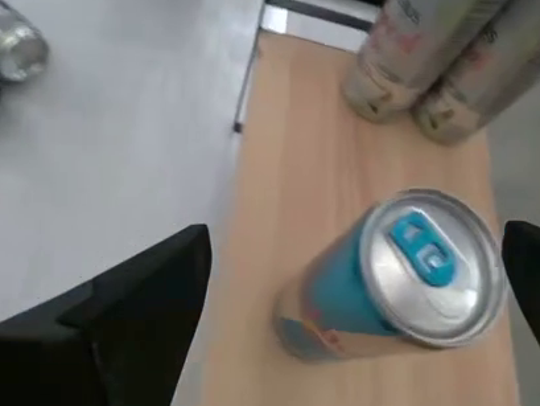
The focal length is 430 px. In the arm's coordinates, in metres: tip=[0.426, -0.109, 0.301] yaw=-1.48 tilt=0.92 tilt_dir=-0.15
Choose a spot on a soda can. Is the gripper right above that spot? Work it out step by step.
Soda can: at (400, 290)
Spot straight below the gripper: (252, 341)
Gap right in the image ~ 0.025 m
Gap up in the image ~ -0.001 m
Image right, in the arm's axes = (cos(yaw), sin(yaw)) = (cos(-1.48), sin(-1.48)) = (0.091, -0.996)
Image up, in the arm's axes = (-sin(yaw), cos(yaw)) = (0.996, 0.091)
Move = gap right * image right + gap up * image up = 0.025 * (0.091, -0.996) + (-0.001) * (0.996, 0.091) = (0.001, -0.025) m
Target = tip + move = (0.426, -0.109) + (0.001, -0.025) = (0.427, -0.134) m
Length of the move = sqrt(0.001**2 + (-0.025)**2) = 0.025 m
Lined up (within 0.02 m)? 0.025 >= 0.02, so no
